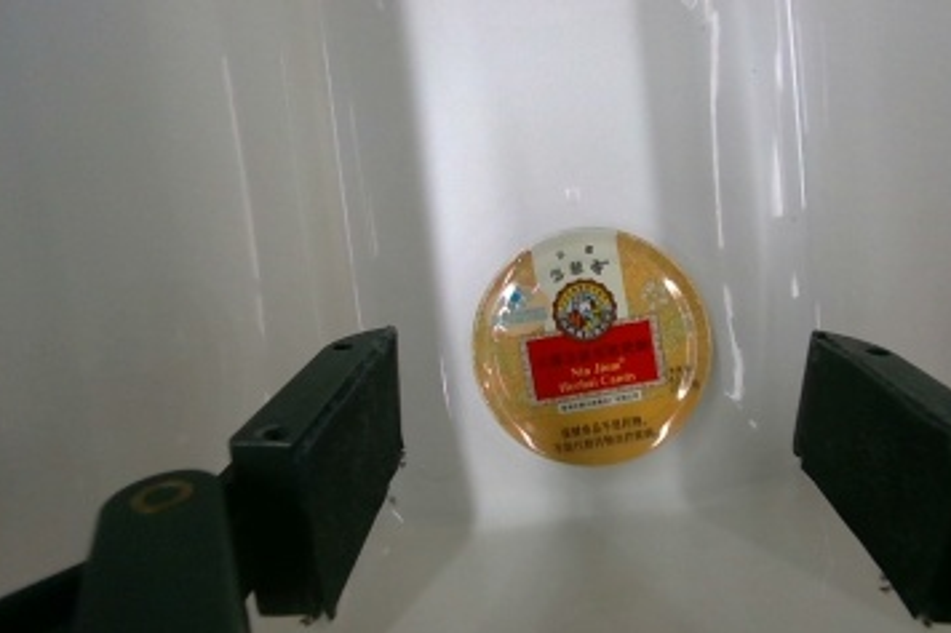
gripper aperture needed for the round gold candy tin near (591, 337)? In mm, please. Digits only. 71
